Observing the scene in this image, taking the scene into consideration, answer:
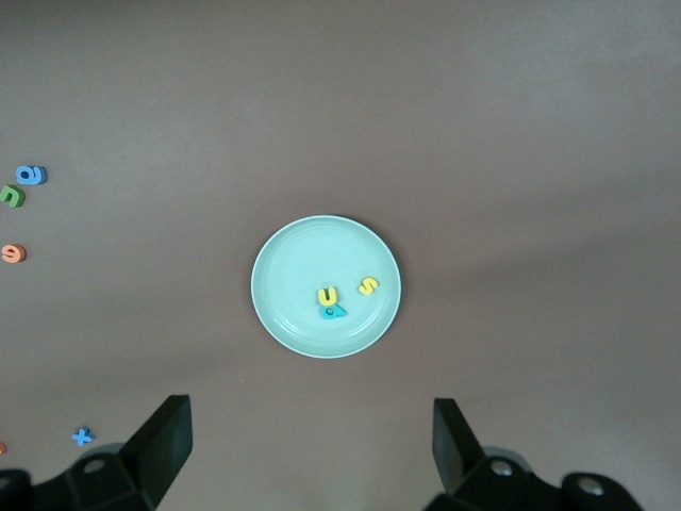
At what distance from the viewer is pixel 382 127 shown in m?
0.516

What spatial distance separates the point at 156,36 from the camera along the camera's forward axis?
0.499m

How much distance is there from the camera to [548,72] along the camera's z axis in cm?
49.6

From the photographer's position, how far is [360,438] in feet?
2.043

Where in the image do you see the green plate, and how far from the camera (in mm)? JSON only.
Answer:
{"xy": [284, 272], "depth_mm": 560}

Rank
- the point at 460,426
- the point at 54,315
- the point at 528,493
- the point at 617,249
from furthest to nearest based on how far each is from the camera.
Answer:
the point at 54,315
the point at 617,249
the point at 460,426
the point at 528,493

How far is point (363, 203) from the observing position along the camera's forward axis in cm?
53.9

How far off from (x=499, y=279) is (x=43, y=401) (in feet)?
2.296

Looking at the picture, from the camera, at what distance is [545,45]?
19.24 inches

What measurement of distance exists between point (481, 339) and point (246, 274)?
0.341 m

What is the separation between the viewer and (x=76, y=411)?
0.625 m

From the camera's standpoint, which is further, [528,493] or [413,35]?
[413,35]

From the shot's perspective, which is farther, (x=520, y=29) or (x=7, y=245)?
(x=7, y=245)

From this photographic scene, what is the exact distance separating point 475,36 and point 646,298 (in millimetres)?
417

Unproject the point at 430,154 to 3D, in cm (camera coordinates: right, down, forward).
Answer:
(11.1, -13.0, 52.3)

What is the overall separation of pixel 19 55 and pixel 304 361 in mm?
538

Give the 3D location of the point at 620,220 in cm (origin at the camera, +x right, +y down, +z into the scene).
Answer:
(36.4, -4.8, 53.5)

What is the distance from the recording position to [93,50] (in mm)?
505
